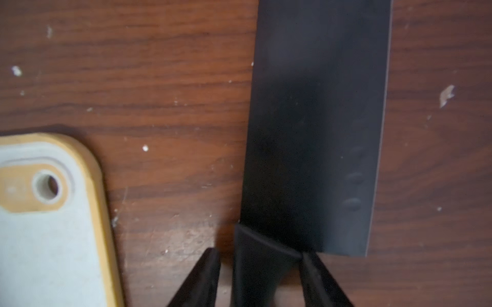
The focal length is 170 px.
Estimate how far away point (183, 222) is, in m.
0.097
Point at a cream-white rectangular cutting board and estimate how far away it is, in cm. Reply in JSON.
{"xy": [48, 239], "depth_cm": 9.8}
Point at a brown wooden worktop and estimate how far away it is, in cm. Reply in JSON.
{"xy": [159, 79], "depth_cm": 9.3}
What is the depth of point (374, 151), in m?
0.091
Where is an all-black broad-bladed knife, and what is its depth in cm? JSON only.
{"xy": [314, 133], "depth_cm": 9.1}
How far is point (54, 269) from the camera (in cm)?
10.0
